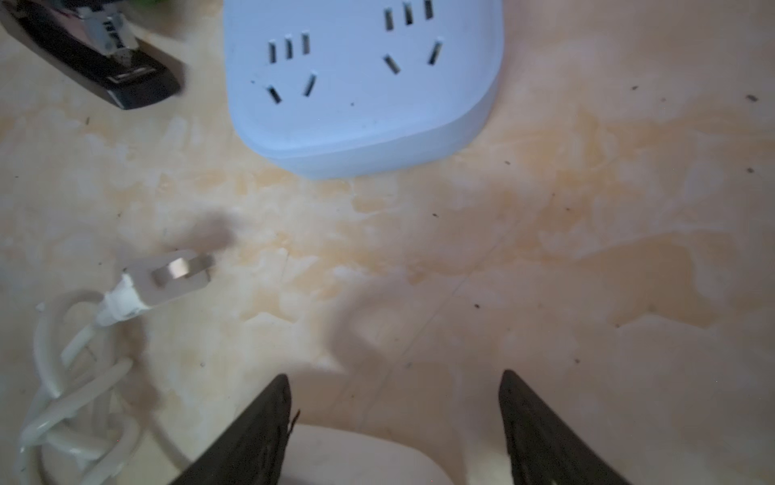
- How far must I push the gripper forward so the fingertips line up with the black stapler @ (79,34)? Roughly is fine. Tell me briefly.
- Still 8 cm.
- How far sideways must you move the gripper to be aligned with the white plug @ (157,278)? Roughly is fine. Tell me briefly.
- Around 9 cm left.
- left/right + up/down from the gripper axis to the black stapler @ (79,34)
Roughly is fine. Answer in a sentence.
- Go 14 cm left and 11 cm up.
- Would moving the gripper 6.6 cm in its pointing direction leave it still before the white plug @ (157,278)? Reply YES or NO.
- NO
